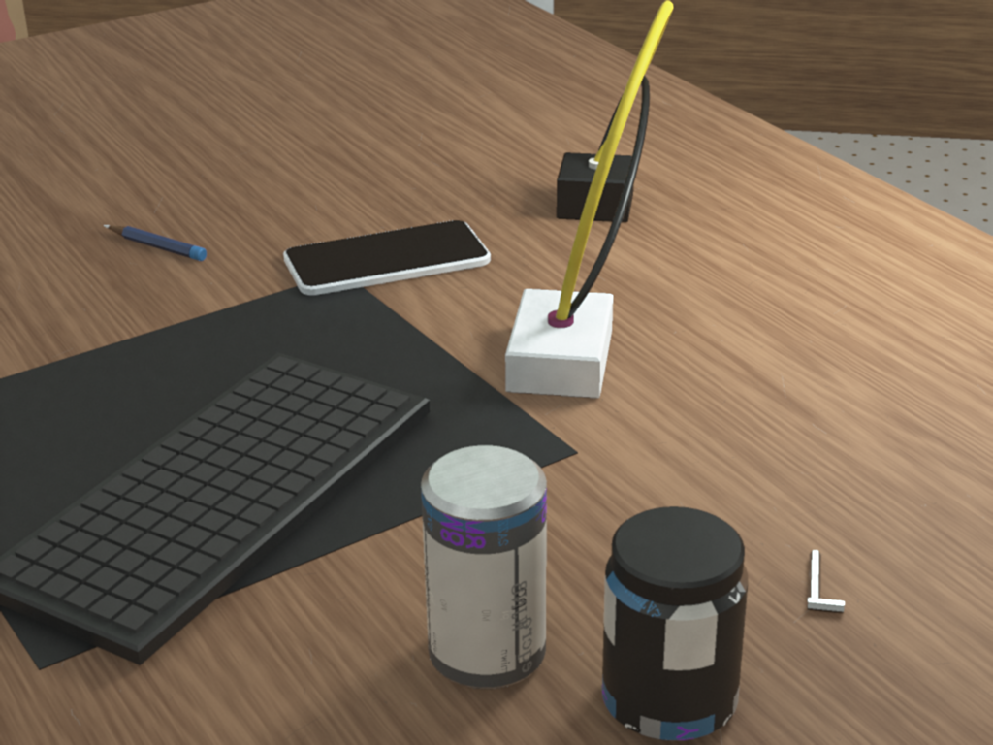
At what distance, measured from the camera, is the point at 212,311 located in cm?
127.5

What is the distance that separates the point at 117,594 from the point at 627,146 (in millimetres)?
755

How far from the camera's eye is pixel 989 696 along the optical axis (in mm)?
896

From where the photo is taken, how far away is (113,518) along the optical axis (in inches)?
40.09

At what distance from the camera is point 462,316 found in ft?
4.14

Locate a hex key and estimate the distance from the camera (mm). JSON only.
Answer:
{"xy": [816, 588], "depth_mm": 967}

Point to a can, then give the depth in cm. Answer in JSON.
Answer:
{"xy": [485, 566], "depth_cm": 85.6}

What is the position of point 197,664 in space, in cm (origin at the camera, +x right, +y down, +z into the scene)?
(-16.8, 16.4, 92.7)

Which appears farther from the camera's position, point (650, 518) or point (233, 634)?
point (233, 634)

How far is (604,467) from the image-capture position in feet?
3.57

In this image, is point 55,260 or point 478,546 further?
point 55,260

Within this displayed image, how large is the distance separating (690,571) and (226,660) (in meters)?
0.28

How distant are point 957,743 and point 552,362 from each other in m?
0.40

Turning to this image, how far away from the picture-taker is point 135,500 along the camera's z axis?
1.03m

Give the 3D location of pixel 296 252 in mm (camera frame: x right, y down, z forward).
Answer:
(-162, -97, 1338)

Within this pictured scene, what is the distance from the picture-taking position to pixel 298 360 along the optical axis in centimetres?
118.1

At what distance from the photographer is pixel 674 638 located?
0.83 meters

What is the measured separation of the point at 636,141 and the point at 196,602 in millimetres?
498

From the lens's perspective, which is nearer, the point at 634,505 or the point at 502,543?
the point at 502,543
